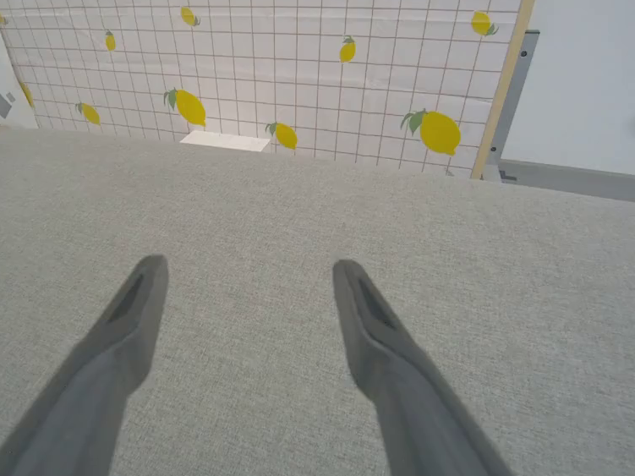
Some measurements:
Operator: Report the point-to-point distance between the spot at pixel 207,65 and the spot at pixel 545,242. (Unit: inches) Just the number.
Robot: 31.3
Operator: What's the distance to the spot at pixel 207,65 from the camera position? (Unit: inches) Just the number.
Robot: 35.8
Operator: I need to know which is nearer the camera, the spot at pixel 37,101 or the spot at pixel 514,242.
Robot: spot at pixel 514,242
Operator: What is the Euclidean distance between the spot at pixel 320,97 and the spot at pixel 514,242? (Unit: inches) Just the number.
Robot: 25.2
Operator: Who's closer to the camera, the spot at pixel 545,242 or the spot at pixel 152,91?
Robot: spot at pixel 545,242
Operator: Can you tell how far the spot at pixel 320,97 is from the camera? (Unit: inches) Just the number.
Robot: 35.5
